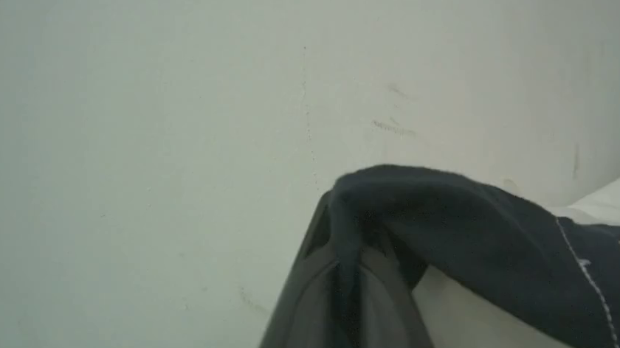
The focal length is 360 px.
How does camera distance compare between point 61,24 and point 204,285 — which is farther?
point 204,285

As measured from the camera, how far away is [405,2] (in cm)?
20.4

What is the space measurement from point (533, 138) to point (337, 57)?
5.61 inches

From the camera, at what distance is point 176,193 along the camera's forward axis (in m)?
0.214

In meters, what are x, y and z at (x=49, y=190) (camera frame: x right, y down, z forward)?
(-0.137, 0.008, 0.208)

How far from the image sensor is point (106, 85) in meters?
0.200

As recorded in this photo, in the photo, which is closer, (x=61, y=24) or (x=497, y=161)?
(x=61, y=24)

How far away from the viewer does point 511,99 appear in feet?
0.725

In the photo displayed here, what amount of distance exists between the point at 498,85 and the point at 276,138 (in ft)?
0.475

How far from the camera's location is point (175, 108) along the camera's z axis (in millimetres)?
205

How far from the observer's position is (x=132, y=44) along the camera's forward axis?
0.197m

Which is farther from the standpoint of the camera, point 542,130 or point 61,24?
point 542,130

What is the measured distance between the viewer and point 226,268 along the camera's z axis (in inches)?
8.86

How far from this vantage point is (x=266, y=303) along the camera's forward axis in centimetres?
23.1

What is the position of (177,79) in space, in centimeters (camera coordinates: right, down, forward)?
(-7.1, -5.1, 20.3)

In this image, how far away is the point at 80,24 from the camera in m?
0.193

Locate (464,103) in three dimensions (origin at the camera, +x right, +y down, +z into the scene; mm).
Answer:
(97, -44, 219)

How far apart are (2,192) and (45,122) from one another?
0.044m

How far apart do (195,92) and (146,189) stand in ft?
0.197

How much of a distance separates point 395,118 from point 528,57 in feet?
0.324

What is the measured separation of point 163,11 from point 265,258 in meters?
0.148
